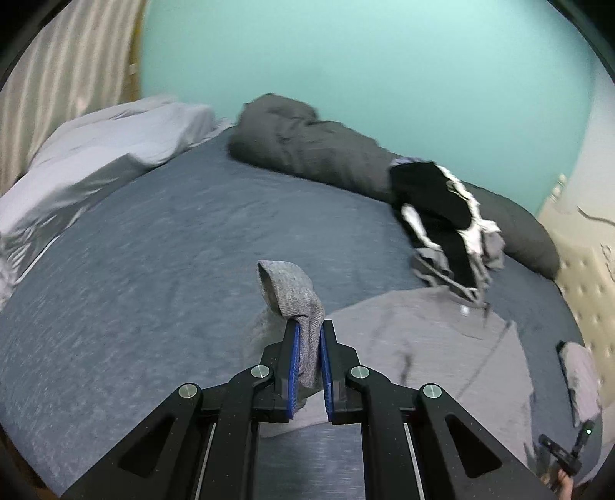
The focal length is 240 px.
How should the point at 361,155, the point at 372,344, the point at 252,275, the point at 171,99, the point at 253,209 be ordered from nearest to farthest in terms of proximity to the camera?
the point at 372,344
the point at 252,275
the point at 253,209
the point at 361,155
the point at 171,99

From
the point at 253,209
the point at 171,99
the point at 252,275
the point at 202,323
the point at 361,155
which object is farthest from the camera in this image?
the point at 171,99

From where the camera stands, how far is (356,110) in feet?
3.104

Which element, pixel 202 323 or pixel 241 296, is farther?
pixel 241 296

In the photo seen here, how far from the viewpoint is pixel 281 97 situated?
772mm

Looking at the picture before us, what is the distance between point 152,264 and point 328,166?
23.94 inches

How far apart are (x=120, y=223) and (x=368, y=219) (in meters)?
0.680

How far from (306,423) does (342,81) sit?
1223mm

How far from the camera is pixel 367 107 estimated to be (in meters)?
0.924

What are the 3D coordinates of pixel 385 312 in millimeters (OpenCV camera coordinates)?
(147, 97, 424)

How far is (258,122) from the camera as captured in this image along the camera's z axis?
689 mm

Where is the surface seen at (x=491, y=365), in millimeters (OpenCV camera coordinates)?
(417, 237, 380)

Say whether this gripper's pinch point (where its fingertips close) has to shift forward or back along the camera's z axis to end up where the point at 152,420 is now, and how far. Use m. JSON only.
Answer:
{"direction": "back", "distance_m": 0.088}

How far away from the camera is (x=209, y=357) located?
29.4cm

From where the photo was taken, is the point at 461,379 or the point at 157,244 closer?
the point at 461,379

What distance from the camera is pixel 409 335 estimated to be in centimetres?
39.8

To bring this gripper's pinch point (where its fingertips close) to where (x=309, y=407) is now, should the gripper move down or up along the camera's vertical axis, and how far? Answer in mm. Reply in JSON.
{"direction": "down", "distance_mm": 161}

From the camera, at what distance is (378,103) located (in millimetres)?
903

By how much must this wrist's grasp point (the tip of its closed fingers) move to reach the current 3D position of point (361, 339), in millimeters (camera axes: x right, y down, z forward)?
(88, 94, 240)

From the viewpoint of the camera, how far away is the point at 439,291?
0.489 meters

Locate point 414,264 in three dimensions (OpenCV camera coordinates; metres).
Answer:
(0.275, 0.009, 0.568)

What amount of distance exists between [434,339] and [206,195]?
648 mm

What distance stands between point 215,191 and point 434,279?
63.1cm

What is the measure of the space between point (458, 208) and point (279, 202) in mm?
569

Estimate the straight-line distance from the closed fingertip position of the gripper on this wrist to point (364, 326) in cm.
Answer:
28.8

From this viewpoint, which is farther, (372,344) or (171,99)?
(171,99)

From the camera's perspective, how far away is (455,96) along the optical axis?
2.540 feet
